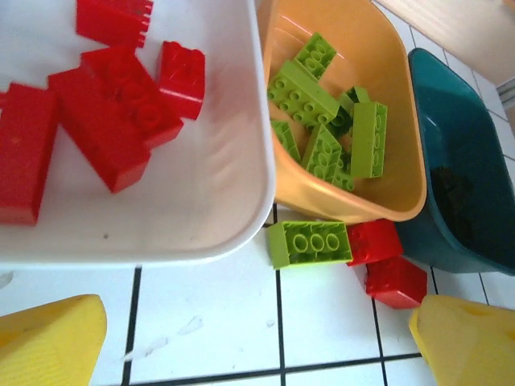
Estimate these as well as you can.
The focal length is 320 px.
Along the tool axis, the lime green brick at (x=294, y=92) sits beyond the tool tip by 0.213 m.
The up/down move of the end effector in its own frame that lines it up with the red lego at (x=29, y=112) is 0.040 m up.
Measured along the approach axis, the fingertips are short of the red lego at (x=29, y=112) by 0.083 m.
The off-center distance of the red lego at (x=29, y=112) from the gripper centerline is 0.111 m to the left.
